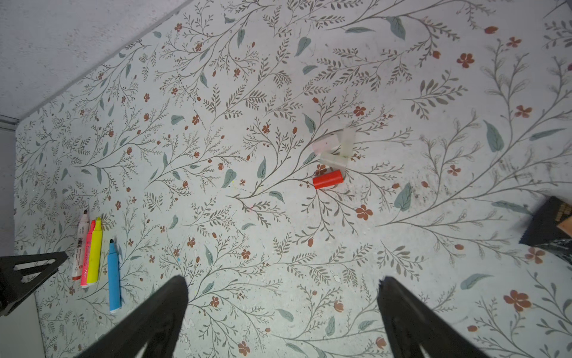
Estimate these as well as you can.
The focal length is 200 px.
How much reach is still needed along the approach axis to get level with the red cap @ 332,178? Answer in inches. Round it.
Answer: 7 in
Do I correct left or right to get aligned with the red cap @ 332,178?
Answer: right
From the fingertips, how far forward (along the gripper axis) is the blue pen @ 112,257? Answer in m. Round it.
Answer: 0.21 m
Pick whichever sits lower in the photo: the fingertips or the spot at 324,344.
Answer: the spot at 324,344
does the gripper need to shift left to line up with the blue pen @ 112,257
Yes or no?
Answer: yes
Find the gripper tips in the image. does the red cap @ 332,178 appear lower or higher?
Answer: higher
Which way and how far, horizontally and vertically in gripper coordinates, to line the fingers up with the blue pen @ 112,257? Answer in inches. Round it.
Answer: 13 in to the left / 9 in down
